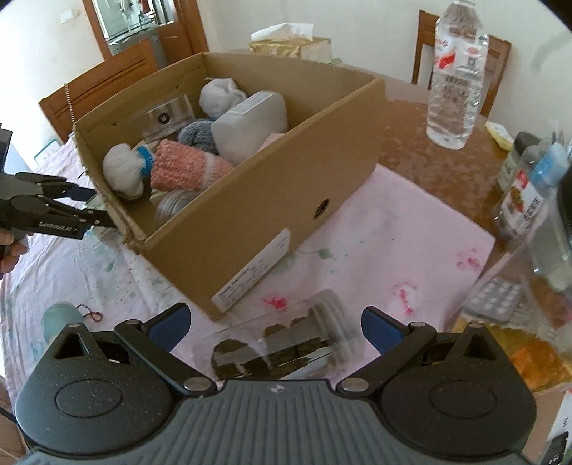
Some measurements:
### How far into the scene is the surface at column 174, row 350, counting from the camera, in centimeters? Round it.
18 cm

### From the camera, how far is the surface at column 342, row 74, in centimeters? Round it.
20 cm

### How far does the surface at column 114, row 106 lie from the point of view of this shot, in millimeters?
268 mm

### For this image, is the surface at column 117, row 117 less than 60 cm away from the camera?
yes

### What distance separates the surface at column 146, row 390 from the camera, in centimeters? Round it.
5 cm

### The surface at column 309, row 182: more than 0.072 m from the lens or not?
yes

